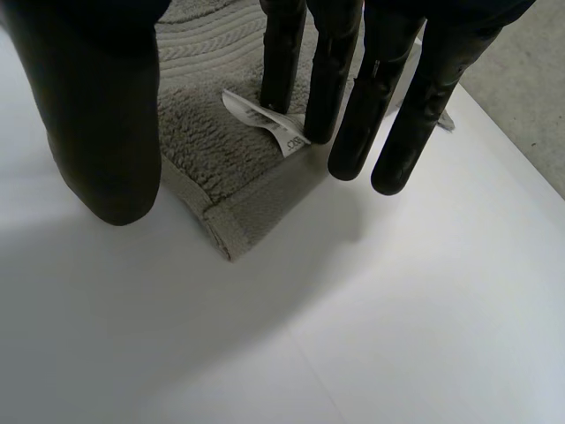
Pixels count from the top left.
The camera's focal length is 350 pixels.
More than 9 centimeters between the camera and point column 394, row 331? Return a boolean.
True
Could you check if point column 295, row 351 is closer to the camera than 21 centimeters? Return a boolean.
True
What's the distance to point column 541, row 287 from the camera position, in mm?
245 millimeters
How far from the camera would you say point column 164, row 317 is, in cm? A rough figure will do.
10 centimeters
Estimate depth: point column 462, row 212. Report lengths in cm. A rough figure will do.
24 centimeters
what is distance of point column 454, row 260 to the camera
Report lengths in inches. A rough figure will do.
8 inches
